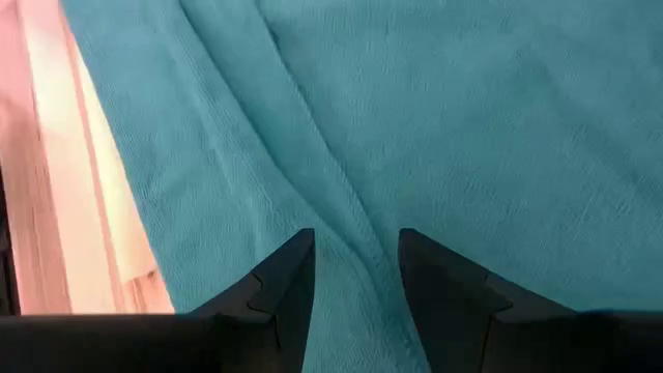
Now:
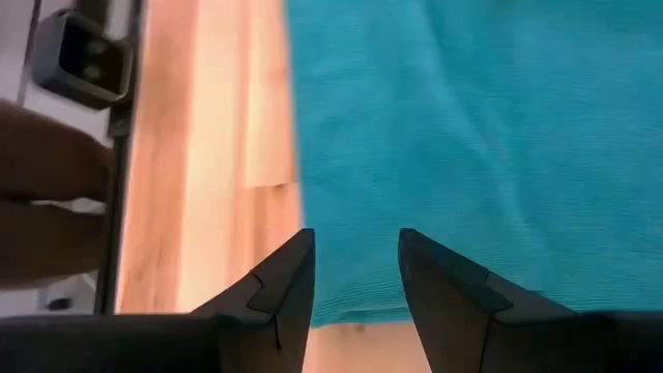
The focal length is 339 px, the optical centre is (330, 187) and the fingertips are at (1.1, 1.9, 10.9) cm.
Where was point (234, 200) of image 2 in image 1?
[115, 294]
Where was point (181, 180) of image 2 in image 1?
[67, 290]
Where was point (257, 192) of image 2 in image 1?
[132, 283]
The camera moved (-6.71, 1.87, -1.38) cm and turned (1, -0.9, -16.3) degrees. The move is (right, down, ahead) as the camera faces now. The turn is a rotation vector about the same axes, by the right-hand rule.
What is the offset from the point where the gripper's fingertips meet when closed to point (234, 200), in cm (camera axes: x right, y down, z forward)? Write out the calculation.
Same point in image 1: (115, 294)
Lens distortion: small
Without the rotation = (115, 294) rotated by (-1, 0.9, 16.3) degrees = (100, 236)
Parallax in x = 100 - 234 = -134 px
Pixels from centre = 100 - 330 = -230 px
Depth = (focal length * move right - pixels from centre * move ahead) / parallax = (339 * (-6.71) - (-230) * (-1.38)) / (-134) = (-2274.69 - 317.4) / (-134) = -2592.09 / (-134) = 19.3 cm
Right of the camera = (x - centre x) * depth / focal length = (234 - 330) * 19.3 / 339 = -5.5 cm
Down from the camera = (y - centre y) * depth / focal length = (200 - 187) * 19.3 / 339 = 0.7 cm
Offset = (right, down, depth) - fingertips = (-5.5, 0.7, 19.3) - (1.1, 1.9, 10.9) = (-6.6, -1.2, 8.4) cm
Would closing now pinch that exact spot? no
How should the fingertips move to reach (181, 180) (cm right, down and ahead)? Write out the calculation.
Same point in image 1: (67, 290)
Lens distortion: small
Without the rotation = (67, 290) rotated by (-1, 0.9, 16.3) degrees = (56, 218)
Parallax in x = 56 - 181 = -125 px
Pixels from centre = 56 - 330 = -274 px
Depth = (focal length * move right - pixels from centre * move ahead) / parallax = (339 * (-6.71) - (-274) * (-1.38)) / (-125) = (-2274.69 - 378.12) / (-125) = -2652.81 / (-125) = 21.2 cm
Right of the camera = (x - centre x) * depth / focal length = (181 - 330) * 21.2 / 339 = -9.3 cm
Down from the camera = (y - centre y) * depth / focal length = (180 - 187) * 21.2 / 339 = -0.4 cm
Offset = (right, down, depth) - fingertips = (-9.3, -0.4, 21.2) - (1.1, 1.9, 10.9) = (-10.4, -2.3, 10.3) cm
Would closing now pinch that exact spot? no
